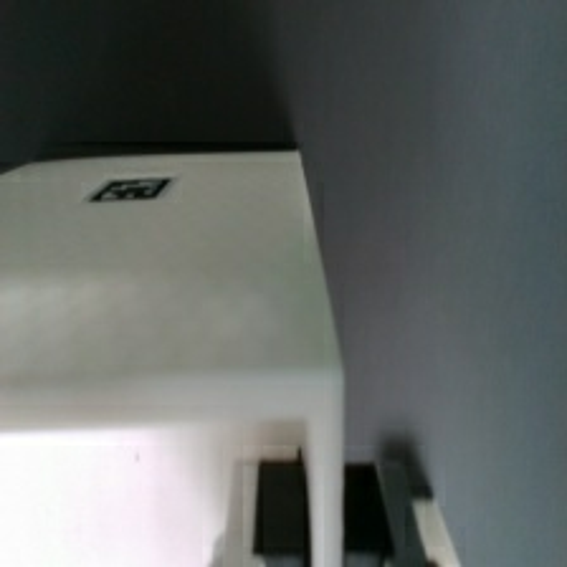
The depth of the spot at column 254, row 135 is 17 cm.
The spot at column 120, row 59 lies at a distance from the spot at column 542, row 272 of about 19 cm.
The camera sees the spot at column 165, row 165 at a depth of 15 cm.
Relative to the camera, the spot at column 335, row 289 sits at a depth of 18 cm.
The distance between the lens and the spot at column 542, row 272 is 19 cm.
